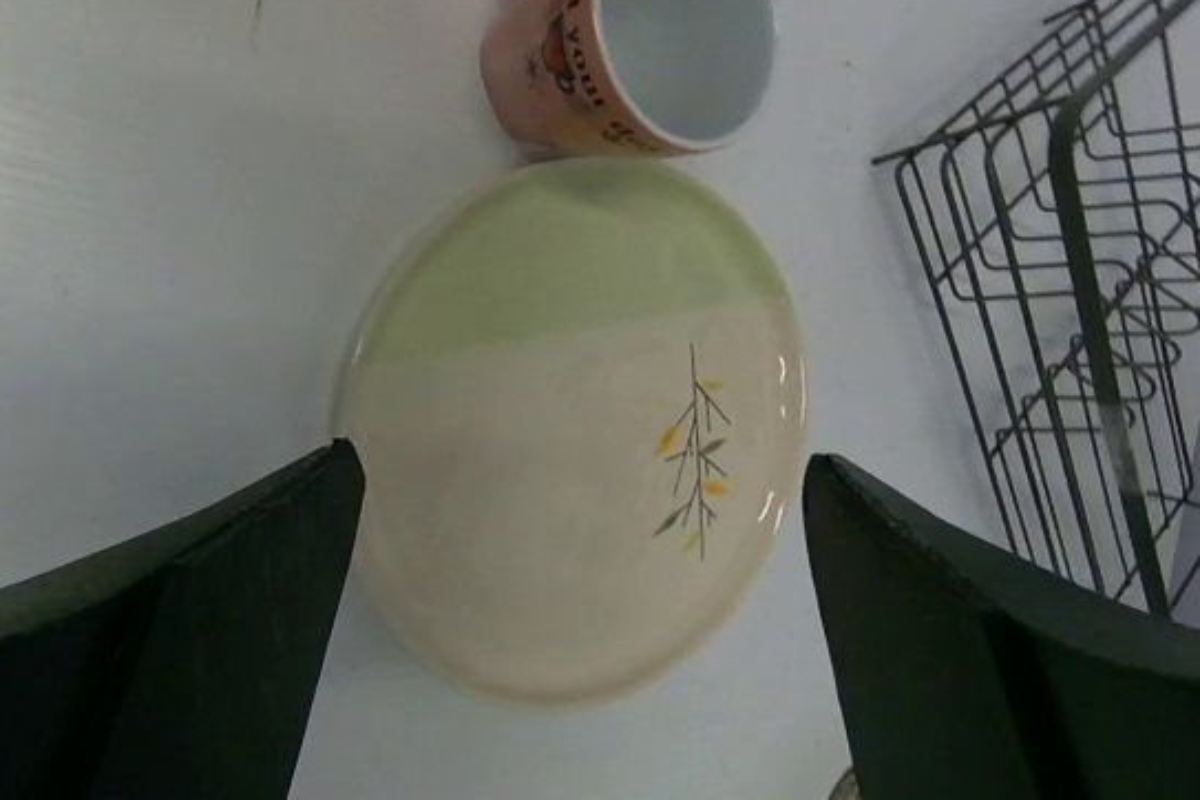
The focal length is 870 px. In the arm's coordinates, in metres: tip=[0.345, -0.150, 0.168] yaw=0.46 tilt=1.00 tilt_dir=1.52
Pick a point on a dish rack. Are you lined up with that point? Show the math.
Dish rack: pixel (1114, 451)
Where the gripper would land if lowered vertically: (302, 393)
Offset right in the picture: about 0.303 m
Offset up in the picture: about -0.030 m
Picture right, in the arm's axes = (cos(yaw), sin(yaw)) = (cos(0.46), sin(0.46)) = (0.896, 0.444)
Picture up, in the arm's axes = (-sin(yaw), cos(yaw)) = (-0.444, 0.896)
Move = offset right * picture right + offset up * picture up = 0.303 * (0.896, 0.444) + (-0.030) * (-0.444, 0.896) = (0.285, 0.108) m
New position = tip + move = (0.345, -0.150) + (0.285, 0.108) = (0.630, -0.042) m
Distance to move = sqrt(0.285^2 + 0.108^2) = 0.305 m
Lined up (within 0.02 m)? 0.305 >= 0.02, so no
